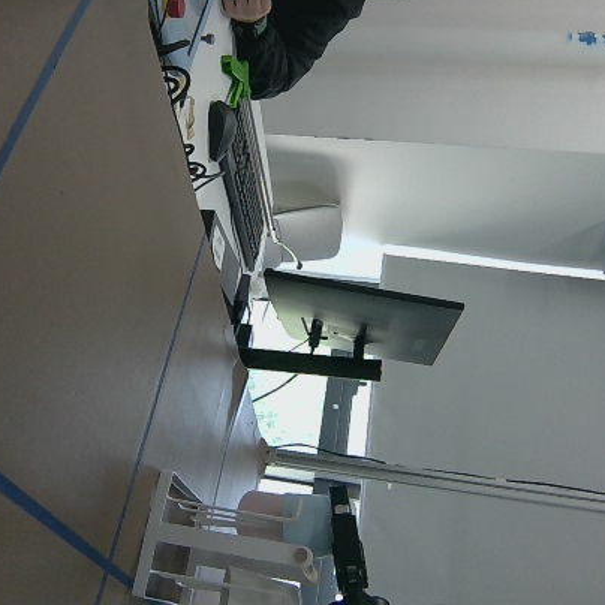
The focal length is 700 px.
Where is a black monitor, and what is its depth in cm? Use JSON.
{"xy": [387, 324], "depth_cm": 121.5}
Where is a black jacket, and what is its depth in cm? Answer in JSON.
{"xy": [307, 17], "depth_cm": 140.8}
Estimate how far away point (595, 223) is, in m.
2.582
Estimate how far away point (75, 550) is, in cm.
57.6
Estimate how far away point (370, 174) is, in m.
2.588
